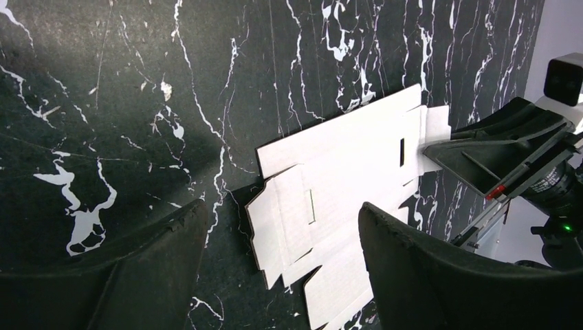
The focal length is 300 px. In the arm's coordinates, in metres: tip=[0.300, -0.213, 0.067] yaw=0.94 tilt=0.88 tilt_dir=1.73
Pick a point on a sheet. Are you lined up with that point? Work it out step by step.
Sheet: pixel (344, 172)
Where the gripper would land if lowered straight down: (229, 177)
Gap right in the picture ≈ 0.108 m
Gap up in the picture ≈ -0.018 m
Picture right, in the arm's axes = (cos(yaw), sin(yaw)) = (cos(0.94), sin(0.94)) = (0.590, 0.808)
Picture up, in the arm's axes = (-sin(yaw), cos(yaw)) = (-0.808, 0.590)
Move = gap right × picture right + gap up × picture up = 0.108 × (0.590, 0.808) + (-0.018) × (-0.808, 0.590) = (0.078, 0.077) m
New position = tip + move = (0.300, -0.213) + (0.078, 0.077) = (0.378, -0.136) m
Distance to move = √(0.078² + 0.077²) = 0.110 m
Lined up (within 0.02 m)? 0.110 ≥ 0.02, so no
